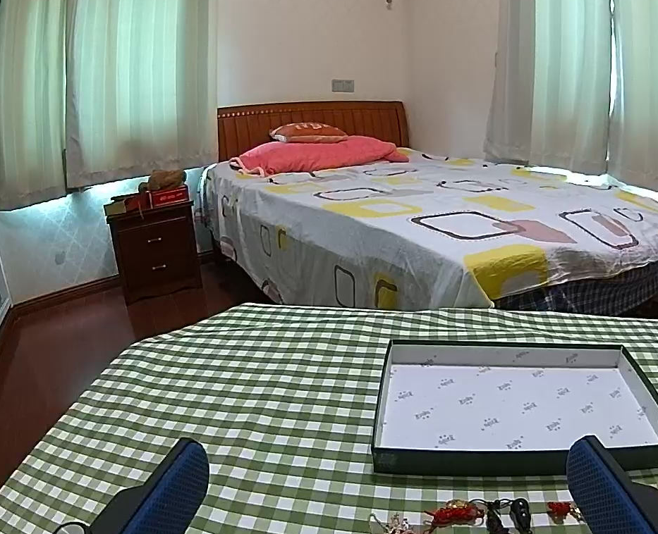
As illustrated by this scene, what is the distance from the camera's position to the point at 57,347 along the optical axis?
176.0cm

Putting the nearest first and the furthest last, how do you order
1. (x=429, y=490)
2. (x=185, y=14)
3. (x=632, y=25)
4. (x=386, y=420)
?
(x=429, y=490) < (x=386, y=420) < (x=632, y=25) < (x=185, y=14)

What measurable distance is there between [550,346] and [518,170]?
1771 mm

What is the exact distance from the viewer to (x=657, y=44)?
1.290m

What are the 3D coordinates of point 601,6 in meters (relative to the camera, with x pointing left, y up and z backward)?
(-1.196, 1.292, -1.478)

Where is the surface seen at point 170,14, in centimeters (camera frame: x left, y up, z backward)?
(95.9, 147.8, -210.1)

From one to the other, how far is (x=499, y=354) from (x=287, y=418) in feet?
0.939

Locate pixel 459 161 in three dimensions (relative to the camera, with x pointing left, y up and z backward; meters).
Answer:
(-0.761, 0.647, -2.478)

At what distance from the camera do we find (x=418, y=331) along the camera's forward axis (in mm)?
653

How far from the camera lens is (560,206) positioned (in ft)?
4.087

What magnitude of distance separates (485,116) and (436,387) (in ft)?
7.620

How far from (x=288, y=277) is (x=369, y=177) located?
0.657 meters

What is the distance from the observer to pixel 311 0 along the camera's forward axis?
100.63 inches

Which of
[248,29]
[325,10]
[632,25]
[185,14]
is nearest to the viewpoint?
[632,25]

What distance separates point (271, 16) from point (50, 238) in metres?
1.895

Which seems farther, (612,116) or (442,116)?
(442,116)

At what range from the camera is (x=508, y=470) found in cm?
35.1

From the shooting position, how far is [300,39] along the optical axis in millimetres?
2622

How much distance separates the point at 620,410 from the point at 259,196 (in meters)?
1.471

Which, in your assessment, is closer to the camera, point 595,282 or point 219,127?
point 595,282

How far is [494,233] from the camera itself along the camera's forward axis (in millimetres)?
914

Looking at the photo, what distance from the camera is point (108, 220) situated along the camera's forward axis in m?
2.002
